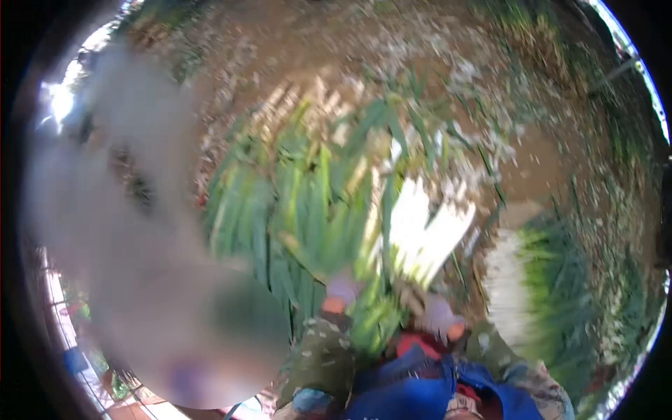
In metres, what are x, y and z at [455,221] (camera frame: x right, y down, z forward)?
(0.356, 0.027, 0.678)

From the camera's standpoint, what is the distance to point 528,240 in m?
1.092

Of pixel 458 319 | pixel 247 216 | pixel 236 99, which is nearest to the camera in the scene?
pixel 458 319

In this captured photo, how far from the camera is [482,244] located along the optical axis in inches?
46.06

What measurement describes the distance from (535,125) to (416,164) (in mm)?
1412

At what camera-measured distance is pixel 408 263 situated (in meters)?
0.613

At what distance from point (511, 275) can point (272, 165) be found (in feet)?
4.563

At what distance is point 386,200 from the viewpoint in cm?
66.2

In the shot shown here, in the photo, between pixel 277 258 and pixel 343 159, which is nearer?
pixel 277 258

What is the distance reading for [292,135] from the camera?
603 mm

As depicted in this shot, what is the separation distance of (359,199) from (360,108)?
0.352 m

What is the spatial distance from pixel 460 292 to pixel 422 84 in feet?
4.421

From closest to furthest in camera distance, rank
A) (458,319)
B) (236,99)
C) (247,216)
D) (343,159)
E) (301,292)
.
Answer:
(458,319) < (247,216) < (301,292) < (343,159) < (236,99)

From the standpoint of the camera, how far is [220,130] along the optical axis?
1.272m

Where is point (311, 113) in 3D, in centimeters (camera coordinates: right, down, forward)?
(-12.4, -31.6, 61.7)

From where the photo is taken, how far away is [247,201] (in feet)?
1.707

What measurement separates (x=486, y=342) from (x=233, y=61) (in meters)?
2.221

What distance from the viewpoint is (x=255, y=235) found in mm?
529

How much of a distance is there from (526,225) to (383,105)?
1.274 m

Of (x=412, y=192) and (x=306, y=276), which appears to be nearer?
(x=306, y=276)

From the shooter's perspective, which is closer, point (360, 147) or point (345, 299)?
point (345, 299)

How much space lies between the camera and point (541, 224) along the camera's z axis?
1116 millimetres

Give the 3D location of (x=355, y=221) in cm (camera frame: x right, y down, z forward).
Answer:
(1.3, 2.3, 64.3)
